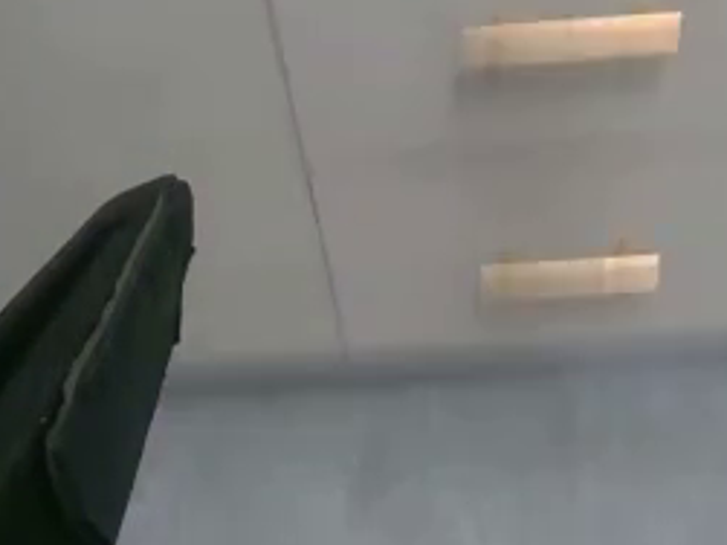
1. Range to the spot at pixel x=244, y=82?
A: 32.4 centimetres B: 67.5 centimetres
B
2. What's the depth of the spot at pixel x=511, y=433 in this frame?
A: 57.7 centimetres B: 88.5 centimetres
B
3. Compute the depth of the spot at pixel x=470, y=523 in camera coordinates.
A: 82.7 centimetres B: 34.5 centimetres C: 53.4 centimetres
A
4. Estimate the camera's range to the spot at pixel x=322, y=79.
A: 66.3 centimetres B: 32.5 centimetres
A
5. How far is the spot at pixel x=511, y=433 to the spot at pixel x=545, y=149?
A: 48.2 centimetres B: 31.1 centimetres C: 116.1 centimetres D: 74.8 centimetres
B
6. Tell me how far into the scene the spot at pixel x=545, y=149 sits, measured from the camera.
A: 40.6 centimetres B: 68.9 centimetres C: 117.0 centimetres
B
7. What's the depth of the spot at pixel x=117, y=117 in this frame?
A: 70.4 centimetres B: 19.4 centimetres C: 37.0 centimetres
A
8. Please tell me the depth of the spot at pixel x=285, y=166 as seen from the camera.
A: 71.9 centimetres B: 33.1 centimetres C: 106.0 centimetres D: 48.8 centimetres
A
